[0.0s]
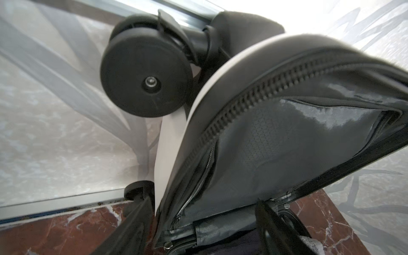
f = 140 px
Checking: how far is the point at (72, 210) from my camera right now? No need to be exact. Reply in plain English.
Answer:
The point at (72, 210) is at a depth of 0.31 meters.
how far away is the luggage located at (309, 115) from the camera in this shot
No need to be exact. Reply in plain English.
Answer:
The range from the camera to the luggage located at (309, 115) is 0.12 meters.
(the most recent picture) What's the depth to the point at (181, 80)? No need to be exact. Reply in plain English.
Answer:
Looking through the camera, the point at (181, 80) is about 0.09 meters away.
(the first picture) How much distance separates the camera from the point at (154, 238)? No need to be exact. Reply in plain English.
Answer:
Along the camera's viewing axis, the point at (154, 238) is 0.19 meters out.
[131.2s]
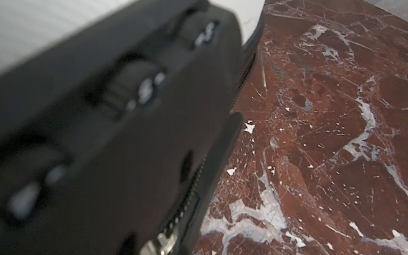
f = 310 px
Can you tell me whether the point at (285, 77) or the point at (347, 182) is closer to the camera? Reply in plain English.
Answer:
Of the point at (285, 77) and the point at (347, 182), the camera is closer to the point at (347, 182).
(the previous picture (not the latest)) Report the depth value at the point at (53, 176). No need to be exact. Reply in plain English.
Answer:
Seen from the camera, the point at (53, 176) lies at a depth of 0.27 meters.
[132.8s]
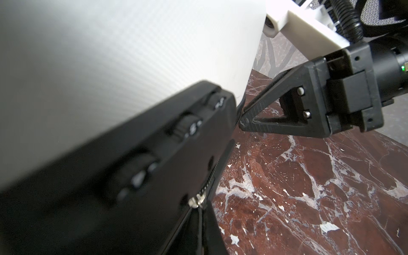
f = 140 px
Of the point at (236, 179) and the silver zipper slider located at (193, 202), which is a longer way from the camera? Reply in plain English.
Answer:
Measured from the camera, the farther of the point at (236, 179) and the silver zipper slider located at (193, 202) is the point at (236, 179).
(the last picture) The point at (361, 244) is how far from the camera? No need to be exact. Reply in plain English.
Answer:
Relative to the camera, the point at (361, 244) sits at a depth of 0.18 meters.
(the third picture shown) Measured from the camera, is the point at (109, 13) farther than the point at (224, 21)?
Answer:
No.
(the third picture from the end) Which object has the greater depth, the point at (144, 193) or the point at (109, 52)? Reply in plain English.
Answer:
Comparing the point at (109, 52) and the point at (144, 193), the more distant object is the point at (144, 193).
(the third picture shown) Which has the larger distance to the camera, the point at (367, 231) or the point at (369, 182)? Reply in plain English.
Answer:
From the camera's viewpoint, the farther of the point at (367, 231) and the point at (369, 182) is the point at (369, 182).
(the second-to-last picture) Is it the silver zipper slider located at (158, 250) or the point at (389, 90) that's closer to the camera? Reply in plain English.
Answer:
Of the silver zipper slider located at (158, 250) and the point at (389, 90), the one in front from the camera's view is the silver zipper slider located at (158, 250).
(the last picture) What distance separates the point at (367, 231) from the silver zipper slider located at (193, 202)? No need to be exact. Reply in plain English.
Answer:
The distance of the point at (367, 231) from the silver zipper slider located at (193, 202) is about 0.27 meters.
